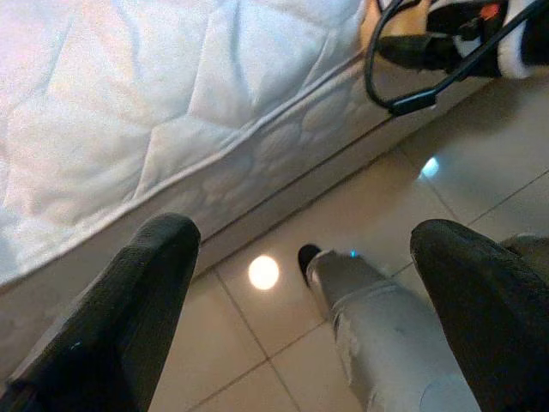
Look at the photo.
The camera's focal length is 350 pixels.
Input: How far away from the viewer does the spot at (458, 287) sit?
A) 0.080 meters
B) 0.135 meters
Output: A) 0.080 meters
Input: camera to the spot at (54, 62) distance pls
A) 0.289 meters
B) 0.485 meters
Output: A) 0.289 meters
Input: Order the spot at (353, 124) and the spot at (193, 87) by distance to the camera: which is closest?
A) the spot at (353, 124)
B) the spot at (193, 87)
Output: B) the spot at (193, 87)
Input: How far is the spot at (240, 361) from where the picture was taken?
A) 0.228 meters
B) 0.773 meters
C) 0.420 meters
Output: B) 0.773 meters
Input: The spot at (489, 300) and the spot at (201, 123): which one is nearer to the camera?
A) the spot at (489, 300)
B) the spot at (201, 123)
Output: A) the spot at (489, 300)
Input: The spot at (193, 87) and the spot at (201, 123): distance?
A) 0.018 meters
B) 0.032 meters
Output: B) 0.032 meters
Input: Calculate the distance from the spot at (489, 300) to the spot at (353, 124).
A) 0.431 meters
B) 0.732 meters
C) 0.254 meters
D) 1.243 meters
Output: A) 0.431 meters
